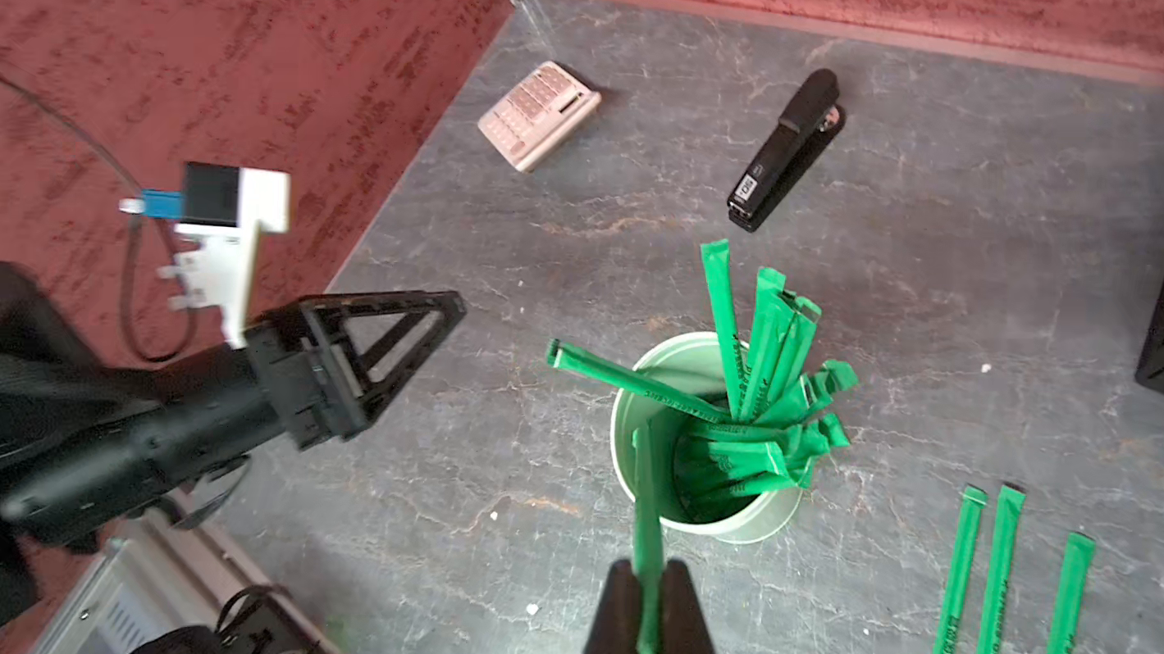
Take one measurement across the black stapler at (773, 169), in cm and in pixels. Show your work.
True size: about 14.8 cm
Edge pixels: (733, 222), (837, 86)
Size in the image = sqrt((837 - 733)^2 + (222 - 86)^2) = 171 px
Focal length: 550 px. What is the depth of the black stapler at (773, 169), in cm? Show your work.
Depth = focal length * true size / size in the image = 550 * 14.8 / 171 = 47.6 cm
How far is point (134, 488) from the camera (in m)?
0.26
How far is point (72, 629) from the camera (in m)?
0.55
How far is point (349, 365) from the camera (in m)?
0.28
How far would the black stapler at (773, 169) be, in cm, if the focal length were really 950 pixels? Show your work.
Depth = focal length * true size / size in the image = 950 * 14.8 / 171 = 82.2 cm
